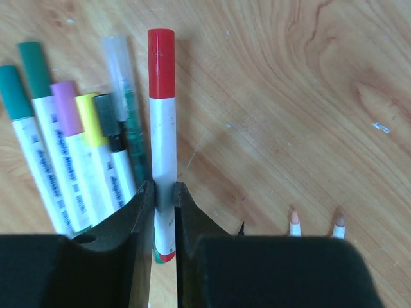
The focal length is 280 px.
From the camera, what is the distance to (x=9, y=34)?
14.6 cm

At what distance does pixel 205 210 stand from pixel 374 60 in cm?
12.2

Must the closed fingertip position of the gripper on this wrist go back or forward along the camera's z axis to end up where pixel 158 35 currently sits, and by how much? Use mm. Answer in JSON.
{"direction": "back", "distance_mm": 30}

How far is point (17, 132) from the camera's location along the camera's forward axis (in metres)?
0.155

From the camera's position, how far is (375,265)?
0.184 m

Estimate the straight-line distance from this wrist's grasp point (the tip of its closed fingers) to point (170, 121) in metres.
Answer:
0.039

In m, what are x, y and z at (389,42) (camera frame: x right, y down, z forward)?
(0.090, -0.055, 0.144)

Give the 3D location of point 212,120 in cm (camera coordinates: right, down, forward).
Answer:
(0.3, -1.9, 15.8)

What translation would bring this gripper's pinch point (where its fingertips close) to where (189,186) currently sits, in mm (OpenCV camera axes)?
(11, 1, 23)

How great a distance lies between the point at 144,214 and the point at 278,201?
100mm

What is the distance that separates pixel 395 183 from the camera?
16.7 centimetres

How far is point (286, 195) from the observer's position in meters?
0.171

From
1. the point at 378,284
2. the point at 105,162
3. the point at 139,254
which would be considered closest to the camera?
the point at 139,254

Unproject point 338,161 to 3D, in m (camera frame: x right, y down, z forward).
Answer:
(0.074, 0.005, 0.164)

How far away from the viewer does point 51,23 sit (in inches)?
5.66

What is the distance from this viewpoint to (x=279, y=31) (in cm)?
14.4

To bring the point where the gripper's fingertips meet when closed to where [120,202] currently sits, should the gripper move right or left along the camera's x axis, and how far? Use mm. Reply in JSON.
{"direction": "left", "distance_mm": 32}

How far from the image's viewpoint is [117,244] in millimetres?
66

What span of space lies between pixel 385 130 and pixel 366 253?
78mm

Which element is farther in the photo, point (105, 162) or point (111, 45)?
point (105, 162)

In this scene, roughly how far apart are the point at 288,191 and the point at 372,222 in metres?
0.053

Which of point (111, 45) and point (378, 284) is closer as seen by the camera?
point (111, 45)

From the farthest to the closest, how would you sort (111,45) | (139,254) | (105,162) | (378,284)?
1. (378,284)
2. (105,162)
3. (111,45)
4. (139,254)

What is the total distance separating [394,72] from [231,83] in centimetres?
8.1

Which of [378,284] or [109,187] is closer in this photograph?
[109,187]

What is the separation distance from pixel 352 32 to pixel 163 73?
3.80 inches

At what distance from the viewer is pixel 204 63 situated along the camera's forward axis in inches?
5.87
